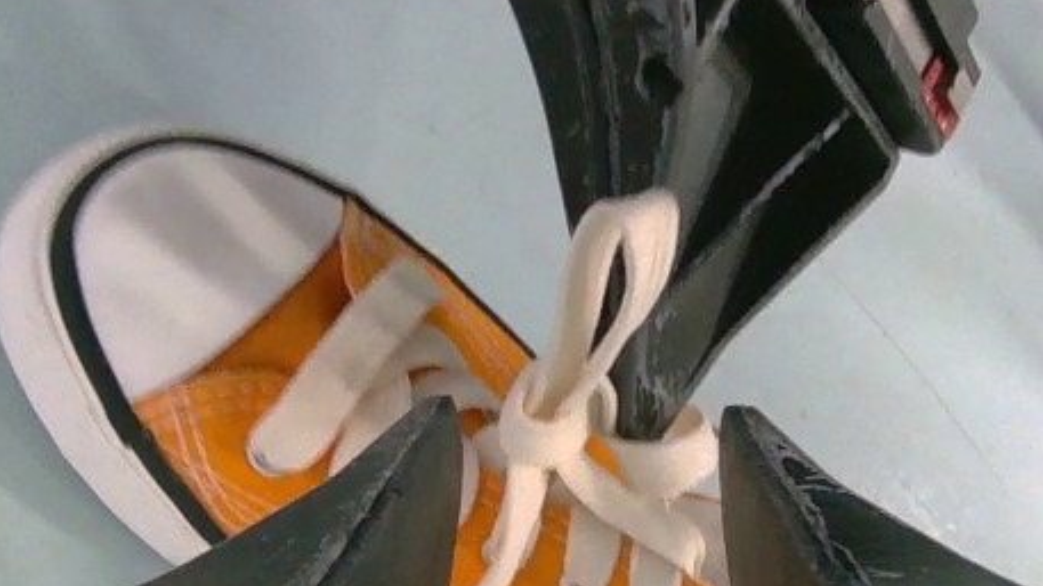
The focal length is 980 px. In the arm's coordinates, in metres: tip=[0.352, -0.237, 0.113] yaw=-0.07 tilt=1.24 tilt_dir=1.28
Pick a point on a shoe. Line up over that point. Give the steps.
Shoe: at (238, 324)
Spot straight below the gripper: (340, 489)
Error right in the image ≈ -0.038 m
Error up in the image ≈ 0.024 m
Image right, in the arm's axes = (cos(yaw), sin(yaw)) = (cos(-0.07), sin(-0.07)) = (0.998, -0.070)
Image up, in the arm's axes = (-sin(yaw), cos(yaw)) = (0.070, 0.998)
Move = error right × image right + error up × image up = -0.038 × (0.998, -0.070) + 0.024 × (0.070, 0.998) = (-0.036, 0.027) m
Target = tip + move = (0.352, -0.237) + (-0.036, 0.027) = (0.316, -0.210) m
Length of the move = √((-0.036)² + 0.027²) = 0.045 m
Lined up before the move (within 0.02 m)? 0.045 ≥ 0.02, so no
